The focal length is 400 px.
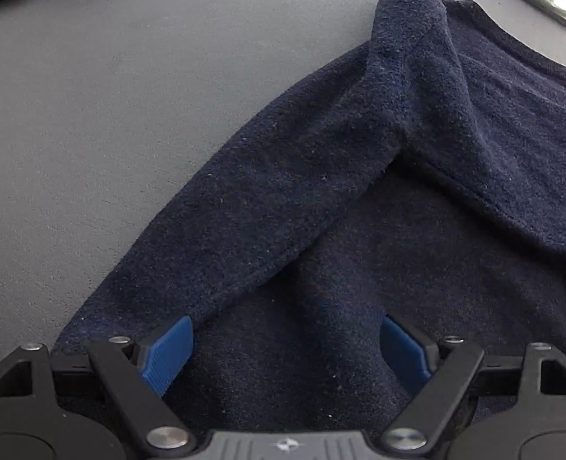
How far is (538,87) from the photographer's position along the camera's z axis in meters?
0.32

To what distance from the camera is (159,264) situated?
182mm

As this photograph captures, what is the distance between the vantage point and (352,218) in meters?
0.22

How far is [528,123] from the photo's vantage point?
279 millimetres

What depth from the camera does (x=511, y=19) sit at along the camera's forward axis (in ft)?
1.33

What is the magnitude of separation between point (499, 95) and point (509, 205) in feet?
0.40

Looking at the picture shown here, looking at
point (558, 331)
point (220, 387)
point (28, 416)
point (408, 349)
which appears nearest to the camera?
point (28, 416)

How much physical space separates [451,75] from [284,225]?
16.1 cm

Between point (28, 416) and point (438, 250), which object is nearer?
point (28, 416)

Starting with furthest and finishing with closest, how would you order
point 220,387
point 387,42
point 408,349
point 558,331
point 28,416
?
1. point 387,42
2. point 558,331
3. point 220,387
4. point 408,349
5. point 28,416

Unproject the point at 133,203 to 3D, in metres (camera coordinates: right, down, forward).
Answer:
(-0.088, -0.016, 0.226)

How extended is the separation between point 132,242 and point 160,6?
0.790ft

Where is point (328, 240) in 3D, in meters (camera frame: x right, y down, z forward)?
(0.023, 0.005, 0.209)

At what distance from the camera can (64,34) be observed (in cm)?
29.5

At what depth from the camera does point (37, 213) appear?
214mm

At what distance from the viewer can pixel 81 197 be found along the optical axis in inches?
8.78

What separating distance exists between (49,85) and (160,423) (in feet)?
0.97

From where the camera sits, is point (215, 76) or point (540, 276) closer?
point (540, 276)

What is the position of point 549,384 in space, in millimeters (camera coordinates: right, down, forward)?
(64, 38, 77)

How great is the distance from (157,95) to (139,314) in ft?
0.55

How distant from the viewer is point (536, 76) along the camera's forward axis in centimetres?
33.0

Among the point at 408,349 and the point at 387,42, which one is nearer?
the point at 408,349

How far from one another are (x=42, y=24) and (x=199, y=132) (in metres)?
0.23
